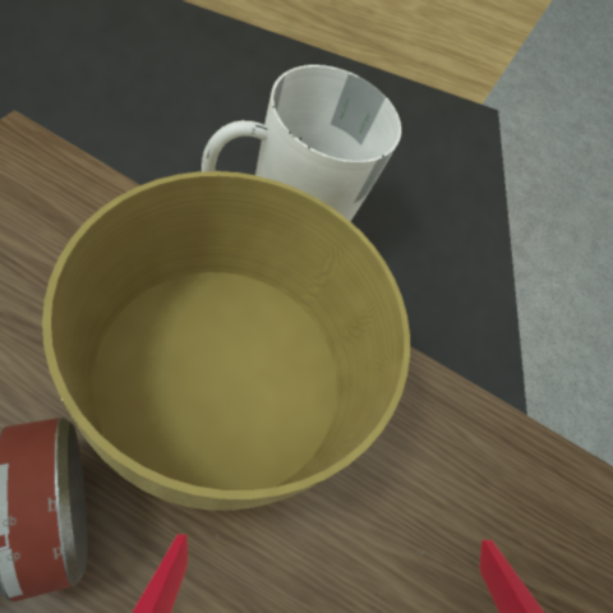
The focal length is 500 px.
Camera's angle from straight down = 33°
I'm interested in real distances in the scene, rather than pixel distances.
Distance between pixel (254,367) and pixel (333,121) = 21.1 centimeters
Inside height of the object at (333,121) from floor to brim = 12.1 centimeters
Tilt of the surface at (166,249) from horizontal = 82°
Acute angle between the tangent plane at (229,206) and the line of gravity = 3°
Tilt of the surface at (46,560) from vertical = 44°
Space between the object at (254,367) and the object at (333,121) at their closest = 2.1 centimeters
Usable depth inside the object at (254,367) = 9.9 centimeters
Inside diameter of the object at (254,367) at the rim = 19.1 centimeters
